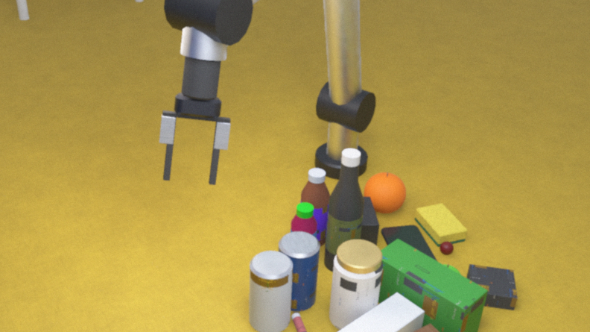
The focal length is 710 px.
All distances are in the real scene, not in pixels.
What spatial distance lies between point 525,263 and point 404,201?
0.253 metres

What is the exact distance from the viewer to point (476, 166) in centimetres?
158.9

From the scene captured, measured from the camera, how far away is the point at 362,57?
207.8cm

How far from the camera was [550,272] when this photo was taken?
128.7 centimetres

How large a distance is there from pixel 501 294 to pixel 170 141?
599 millimetres

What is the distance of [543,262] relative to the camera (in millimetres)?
1310

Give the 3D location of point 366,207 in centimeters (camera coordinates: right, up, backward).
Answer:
(13.5, -7.7, -134.0)

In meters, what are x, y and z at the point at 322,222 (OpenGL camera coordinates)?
(0.049, -0.103, -1.293)

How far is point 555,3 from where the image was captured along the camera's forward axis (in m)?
2.559

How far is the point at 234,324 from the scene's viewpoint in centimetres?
114.2

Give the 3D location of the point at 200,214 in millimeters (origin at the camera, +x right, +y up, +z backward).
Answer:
(-186, -95, -1391)

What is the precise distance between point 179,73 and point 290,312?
98.1 centimetres

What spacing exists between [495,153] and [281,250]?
0.726 m

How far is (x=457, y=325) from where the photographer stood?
3.562 feet

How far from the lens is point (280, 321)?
3.660 feet

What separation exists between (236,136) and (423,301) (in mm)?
694

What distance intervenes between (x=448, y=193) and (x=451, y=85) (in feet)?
1.764

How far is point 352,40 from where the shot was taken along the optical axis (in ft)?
4.403
